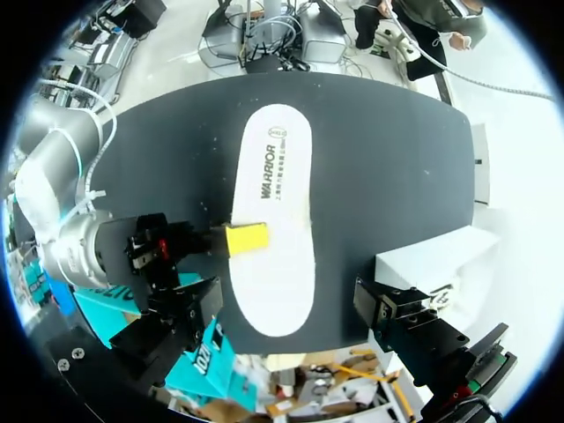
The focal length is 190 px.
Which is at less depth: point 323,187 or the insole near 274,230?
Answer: insole near 274,230
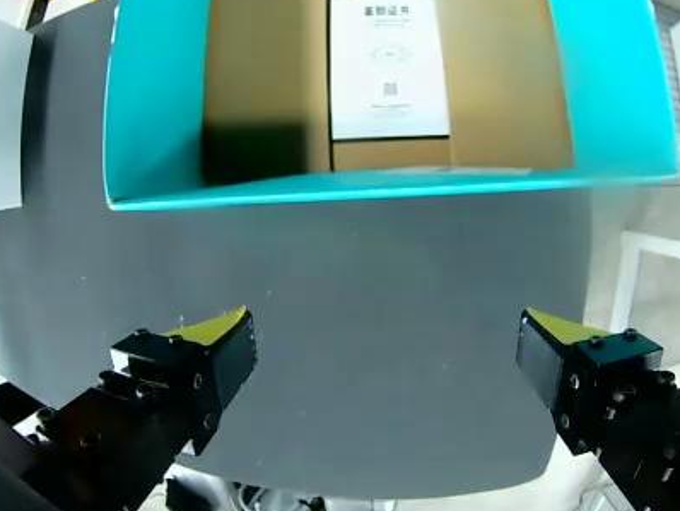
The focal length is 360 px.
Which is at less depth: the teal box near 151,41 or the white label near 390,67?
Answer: teal box
